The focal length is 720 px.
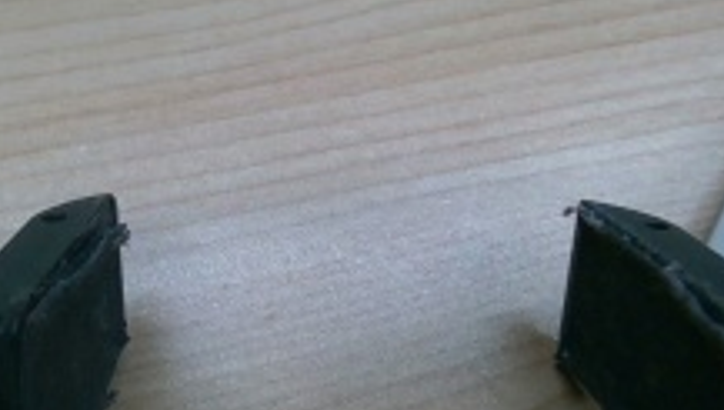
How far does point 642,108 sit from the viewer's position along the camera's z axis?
0.134 m

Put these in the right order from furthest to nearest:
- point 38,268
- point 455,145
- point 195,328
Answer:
1. point 455,145
2. point 195,328
3. point 38,268

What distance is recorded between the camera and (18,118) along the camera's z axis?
0.117 m

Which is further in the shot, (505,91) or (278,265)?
(505,91)

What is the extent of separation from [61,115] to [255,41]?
3.7 cm

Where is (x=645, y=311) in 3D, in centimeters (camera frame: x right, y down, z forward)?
(2.9, 1.1, 7.9)

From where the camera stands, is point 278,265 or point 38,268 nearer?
point 38,268

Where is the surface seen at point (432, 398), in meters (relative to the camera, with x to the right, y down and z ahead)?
(0.009, 0.027, 0.103)

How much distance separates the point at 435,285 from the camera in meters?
0.111

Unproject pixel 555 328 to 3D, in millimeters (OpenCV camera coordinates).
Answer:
(28, 18, 111)

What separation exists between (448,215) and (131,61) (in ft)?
0.203

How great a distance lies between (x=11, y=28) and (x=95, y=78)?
2.1 centimetres

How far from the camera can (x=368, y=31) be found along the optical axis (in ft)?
0.447

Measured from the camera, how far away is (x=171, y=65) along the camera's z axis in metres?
0.127

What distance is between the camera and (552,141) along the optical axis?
0.128 m

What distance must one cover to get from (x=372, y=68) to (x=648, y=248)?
6.6 centimetres

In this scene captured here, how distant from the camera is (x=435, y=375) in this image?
0.343ft

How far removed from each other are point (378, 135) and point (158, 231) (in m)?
0.041

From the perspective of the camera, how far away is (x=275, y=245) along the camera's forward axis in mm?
111

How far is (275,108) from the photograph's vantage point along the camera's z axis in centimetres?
12.5

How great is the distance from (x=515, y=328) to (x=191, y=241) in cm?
5.0

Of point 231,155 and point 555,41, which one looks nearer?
point 231,155

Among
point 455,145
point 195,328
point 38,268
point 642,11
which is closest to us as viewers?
point 38,268
